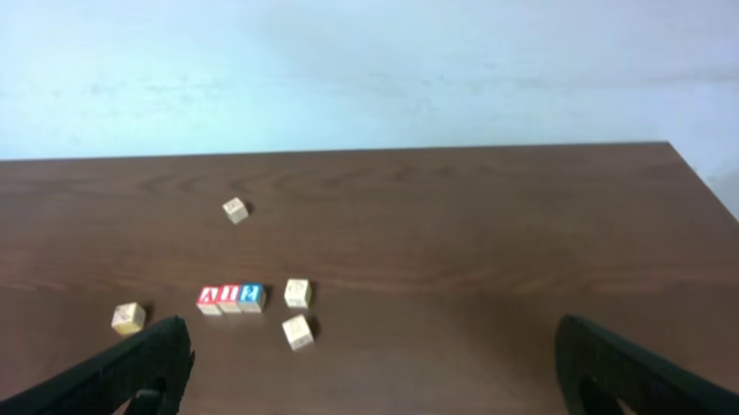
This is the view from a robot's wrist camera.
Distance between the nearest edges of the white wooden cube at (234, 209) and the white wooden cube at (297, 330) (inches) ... 9.7 inches
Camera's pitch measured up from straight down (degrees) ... 44°
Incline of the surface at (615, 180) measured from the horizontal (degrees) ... 0°
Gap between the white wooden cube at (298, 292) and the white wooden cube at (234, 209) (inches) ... 7.5 inches
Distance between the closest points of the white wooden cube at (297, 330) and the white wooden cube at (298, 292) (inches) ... 1.1 inches
